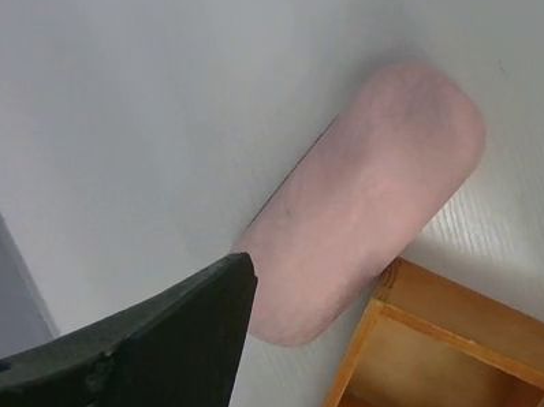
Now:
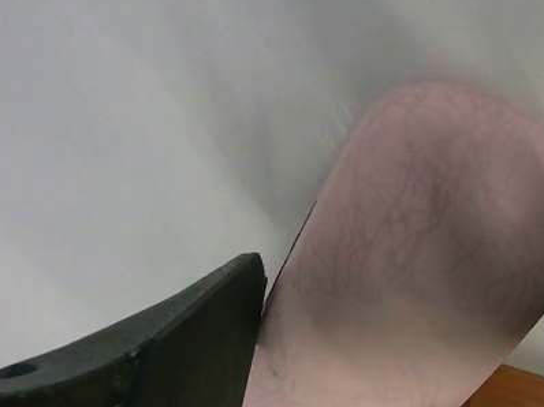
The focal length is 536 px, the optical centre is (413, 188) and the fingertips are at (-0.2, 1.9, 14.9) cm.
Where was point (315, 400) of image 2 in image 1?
[306, 239]
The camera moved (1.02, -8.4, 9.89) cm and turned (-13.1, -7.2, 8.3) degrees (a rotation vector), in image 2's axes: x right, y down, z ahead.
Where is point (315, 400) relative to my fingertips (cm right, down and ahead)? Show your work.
In image 1: (306, 239)
Lens distortion: small
Corrected for the turn = (306, 239) rotated by (13.1, 7.2, -8.3) degrees = (374, 126)
Shift in y = 126 - 400 = -274 px
Pixels from centre = 126 - 188 = -62 px
Depth = (focal length × move down - pixels from centre × move ahead) / shift = (536 × (-8.4) - (-62) × 9.89) / (-274) = (-4502.4 - (-613.18)) / (-274) = -3889.22 / (-274) = 14.2 cm
Right of the camera = (x - centre x) × depth / focal length = (315 - 413) × 14.2 / 536 = -2.6 cm
Down from the camera = (y - centre y) × depth / focal length = (400 - 188) × 14.2 / 536 = 5.6 cm
From the fingertips = (right, down, depth) - fingertips = (-2.6, 5.6, 14.2) - (-0.2, 1.9, 14.9) = (-2.4, 3.7, -0.7) cm
If I closed now, would that point be between the fingertips? no
